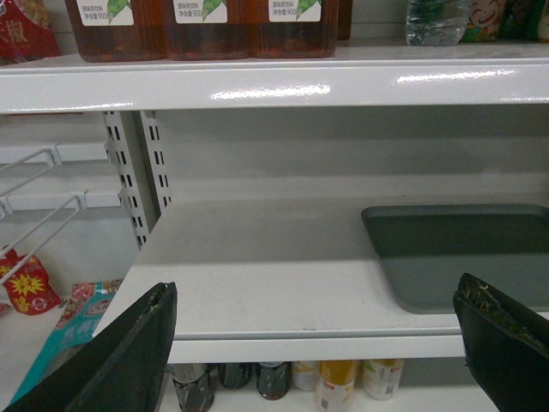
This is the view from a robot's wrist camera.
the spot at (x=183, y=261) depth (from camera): 53cm
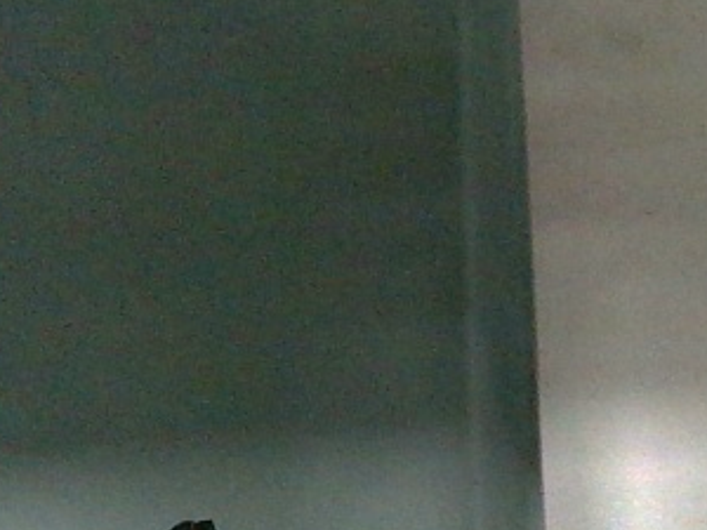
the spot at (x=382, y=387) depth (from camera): 13cm
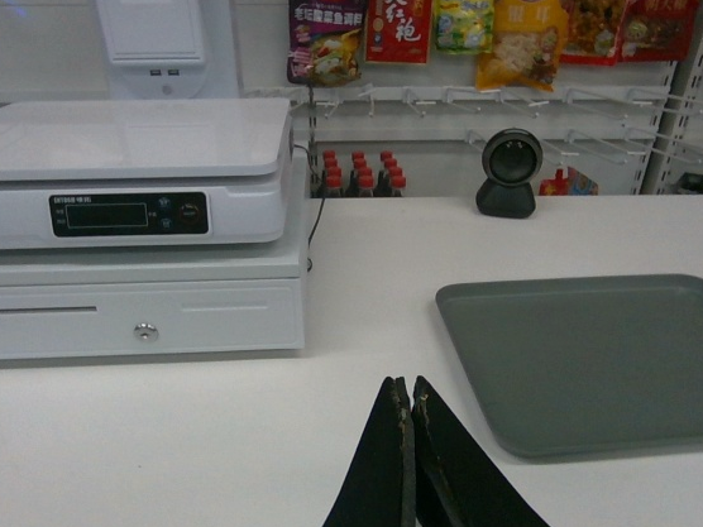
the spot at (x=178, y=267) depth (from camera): 45cm
